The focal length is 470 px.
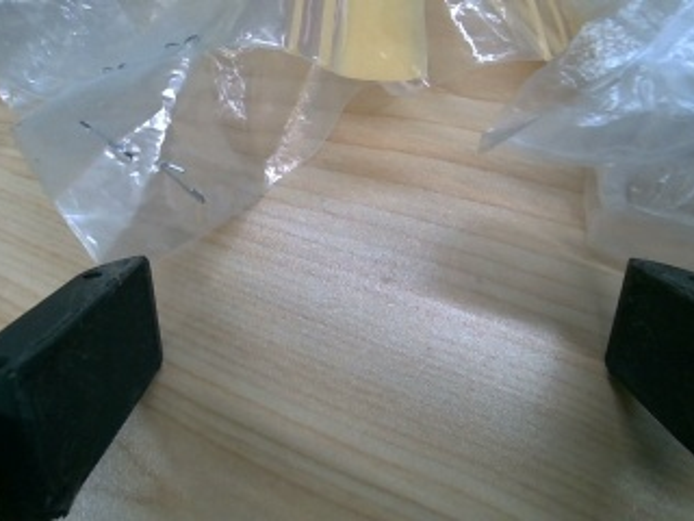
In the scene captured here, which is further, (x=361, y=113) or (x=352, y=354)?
(x=361, y=113)

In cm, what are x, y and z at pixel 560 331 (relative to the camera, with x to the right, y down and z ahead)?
(4.5, 1.5, 10.0)

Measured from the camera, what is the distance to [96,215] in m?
0.102

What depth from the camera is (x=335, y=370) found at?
96 mm

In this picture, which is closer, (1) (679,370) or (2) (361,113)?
(1) (679,370)

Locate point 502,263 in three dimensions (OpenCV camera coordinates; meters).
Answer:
(0.035, 0.001, 0.106)

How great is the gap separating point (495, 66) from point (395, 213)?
0.057m

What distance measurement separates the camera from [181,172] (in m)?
0.108

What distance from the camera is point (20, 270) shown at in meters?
0.105

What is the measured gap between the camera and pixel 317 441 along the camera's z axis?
9.0 centimetres

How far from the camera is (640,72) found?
101mm

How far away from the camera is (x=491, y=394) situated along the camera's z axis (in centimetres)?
9.4

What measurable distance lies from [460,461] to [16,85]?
145 millimetres

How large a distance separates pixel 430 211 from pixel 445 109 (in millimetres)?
32

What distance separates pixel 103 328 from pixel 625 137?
105mm

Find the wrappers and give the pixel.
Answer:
(165, 140)

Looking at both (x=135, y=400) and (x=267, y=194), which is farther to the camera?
(x=267, y=194)

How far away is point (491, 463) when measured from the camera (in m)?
0.089
